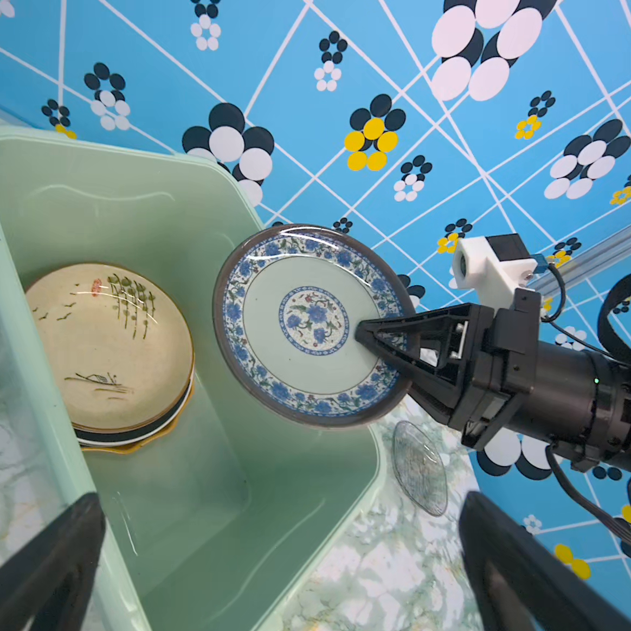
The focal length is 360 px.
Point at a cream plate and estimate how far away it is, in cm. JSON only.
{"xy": [109, 342], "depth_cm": 39.3}
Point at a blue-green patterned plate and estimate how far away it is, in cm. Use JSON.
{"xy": [299, 326], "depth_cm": 27.2}
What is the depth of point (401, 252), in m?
0.78
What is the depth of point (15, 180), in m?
0.29
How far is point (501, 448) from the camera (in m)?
0.82
